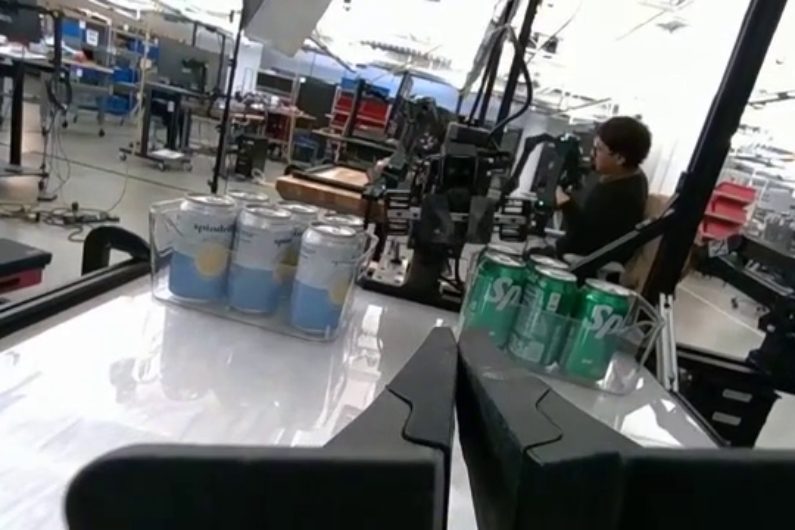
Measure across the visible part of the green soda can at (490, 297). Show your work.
Actual size ≈ 6.5 cm
Opposite edges: (470, 290), (519, 307)
Size in the image = √((519 - 470)² + (307 - 290)²) = 52 px
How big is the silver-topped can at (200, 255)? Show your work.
Actual size ≈ 12.5 cm
Opposite edges: (195, 300), (209, 195)
Size in the image = √((209 - 195)² + (300 - 195)²) = 106 px
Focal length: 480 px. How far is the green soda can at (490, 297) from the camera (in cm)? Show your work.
Distance from the camera = focal length × actual size / size in the image = 480 × 6.5 / 52 = 60.0 cm
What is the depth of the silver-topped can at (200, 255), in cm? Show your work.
Distance from the camera = focal length × actual size / size in the image = 480 × 12.5 / 106 = 56.6 cm
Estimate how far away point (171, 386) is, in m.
0.413
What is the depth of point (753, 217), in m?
4.199
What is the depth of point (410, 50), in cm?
443.2
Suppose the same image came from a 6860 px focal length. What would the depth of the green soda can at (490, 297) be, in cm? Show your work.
Distance from the camera = focal length × actual size / size in the image = 6860 × 6.5 / 52 = 857.5 cm
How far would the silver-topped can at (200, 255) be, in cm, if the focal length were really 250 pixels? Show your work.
Distance from the camera = focal length × actual size / size in the image = 250 × 12.5 / 106 = 29.5 cm
